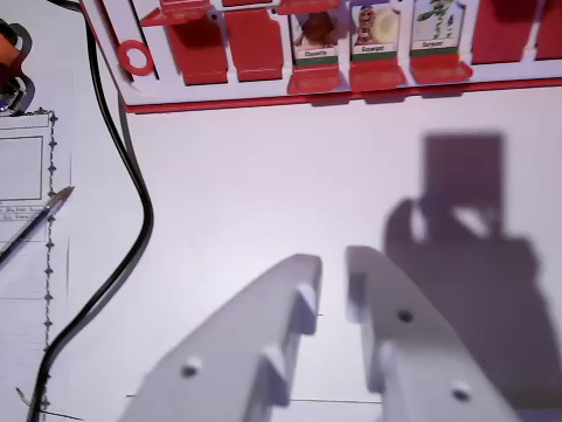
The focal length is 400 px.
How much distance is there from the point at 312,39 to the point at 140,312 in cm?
18.6

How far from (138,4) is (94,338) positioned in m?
0.192

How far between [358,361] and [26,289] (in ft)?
0.688

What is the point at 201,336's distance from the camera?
0.072m

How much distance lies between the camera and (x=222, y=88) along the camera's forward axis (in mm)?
233

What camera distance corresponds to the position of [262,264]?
0.781 ft

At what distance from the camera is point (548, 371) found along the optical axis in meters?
0.210

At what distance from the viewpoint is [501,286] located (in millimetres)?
216

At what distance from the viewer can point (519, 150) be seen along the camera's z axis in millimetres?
219

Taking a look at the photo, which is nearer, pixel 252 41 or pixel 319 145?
pixel 252 41

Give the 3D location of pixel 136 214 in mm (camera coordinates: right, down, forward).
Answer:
(-89, 2, 254)

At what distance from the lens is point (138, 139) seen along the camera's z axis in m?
0.256

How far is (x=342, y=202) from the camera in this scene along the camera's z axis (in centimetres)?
23.3

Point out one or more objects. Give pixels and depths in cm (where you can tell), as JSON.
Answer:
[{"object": "pen", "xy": [4, 258], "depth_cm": 26.4}, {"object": "printed sheet", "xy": [4, 299], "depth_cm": 26.4}, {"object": "black cable", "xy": [147, 221]}, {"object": "red game board", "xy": [391, 91], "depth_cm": 23.2}]

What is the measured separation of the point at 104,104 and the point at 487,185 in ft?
0.737

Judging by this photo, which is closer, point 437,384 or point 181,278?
point 437,384

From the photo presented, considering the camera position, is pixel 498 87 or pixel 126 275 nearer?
pixel 498 87

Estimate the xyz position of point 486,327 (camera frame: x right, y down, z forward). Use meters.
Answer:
(0.112, 0.064, 0.216)
